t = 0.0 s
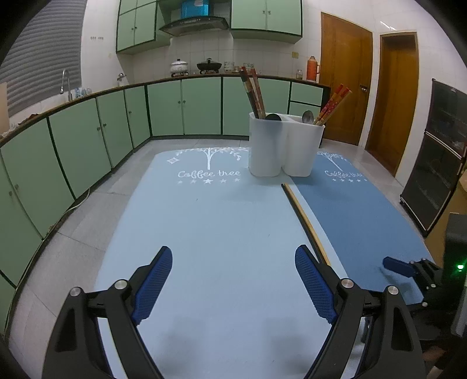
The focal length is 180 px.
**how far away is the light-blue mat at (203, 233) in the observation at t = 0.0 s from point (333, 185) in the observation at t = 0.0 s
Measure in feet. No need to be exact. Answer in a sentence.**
Point (333, 185) in the observation at t = 0.0 s and the light-blue mat at (203, 233) in the observation at t = 0.0 s are 1 foot apart.

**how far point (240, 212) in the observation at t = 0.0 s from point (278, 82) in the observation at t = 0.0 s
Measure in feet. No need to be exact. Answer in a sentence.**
Measured in 3D, the distance from point (240, 212) in the observation at t = 0.0 s to point (278, 82) in the observation at t = 0.0 s is 6 feet.

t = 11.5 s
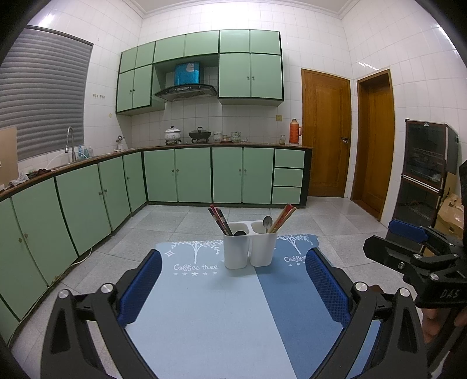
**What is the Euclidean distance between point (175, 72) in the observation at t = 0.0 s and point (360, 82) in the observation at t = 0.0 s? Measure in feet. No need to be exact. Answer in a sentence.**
The segment joining point (175, 72) in the observation at t = 0.0 s and point (360, 82) in the observation at t = 0.0 s has a length of 8 feet.

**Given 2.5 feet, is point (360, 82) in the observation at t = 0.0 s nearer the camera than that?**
no

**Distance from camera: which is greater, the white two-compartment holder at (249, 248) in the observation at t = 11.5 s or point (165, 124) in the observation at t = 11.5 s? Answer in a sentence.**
From the camera's viewpoint, the farther of the white two-compartment holder at (249, 248) in the observation at t = 11.5 s and point (165, 124) in the observation at t = 11.5 s is point (165, 124) in the observation at t = 11.5 s.

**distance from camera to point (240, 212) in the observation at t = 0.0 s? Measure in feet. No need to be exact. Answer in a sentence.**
The distance from the camera to point (240, 212) in the observation at t = 0.0 s comes out to 1 foot.

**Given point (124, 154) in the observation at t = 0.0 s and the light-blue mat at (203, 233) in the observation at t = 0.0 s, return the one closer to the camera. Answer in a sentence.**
Between point (124, 154) in the observation at t = 0.0 s and the light-blue mat at (203, 233) in the observation at t = 0.0 s, the one more in the foreground is the light-blue mat at (203, 233) in the observation at t = 0.0 s.

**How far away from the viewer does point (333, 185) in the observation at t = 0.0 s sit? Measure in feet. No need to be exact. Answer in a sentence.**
From where the picture was taken, point (333, 185) in the observation at t = 0.0 s is about 1 foot away.

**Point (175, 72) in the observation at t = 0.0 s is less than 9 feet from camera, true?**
yes

